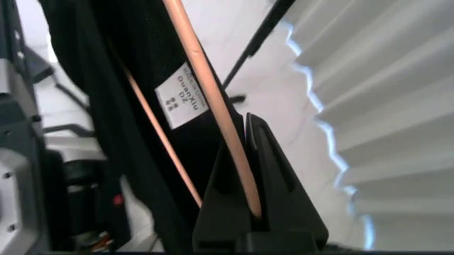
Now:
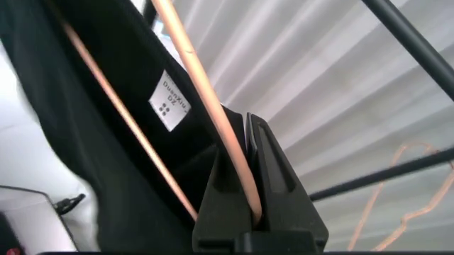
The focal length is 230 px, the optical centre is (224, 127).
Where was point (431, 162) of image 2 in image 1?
out of view
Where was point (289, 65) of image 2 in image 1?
[425, 83]
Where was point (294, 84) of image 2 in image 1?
[424, 108]
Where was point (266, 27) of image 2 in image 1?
[406, 32]
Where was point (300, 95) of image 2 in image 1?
[429, 123]
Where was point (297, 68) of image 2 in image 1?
[437, 89]
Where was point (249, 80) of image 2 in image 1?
[361, 89]
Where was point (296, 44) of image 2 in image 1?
[447, 60]
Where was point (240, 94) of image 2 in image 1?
[345, 102]
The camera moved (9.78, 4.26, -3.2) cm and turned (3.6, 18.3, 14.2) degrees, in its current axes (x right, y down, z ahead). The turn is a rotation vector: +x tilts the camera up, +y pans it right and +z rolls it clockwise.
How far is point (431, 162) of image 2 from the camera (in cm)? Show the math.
In image 1: out of view, so can't triangulate
Depth by eye ~ 37.1 cm
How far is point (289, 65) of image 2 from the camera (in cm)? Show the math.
In image 1: (425, 83)
Lens distortion: too large to triangulate
Depth by eye ~ 111.0 cm
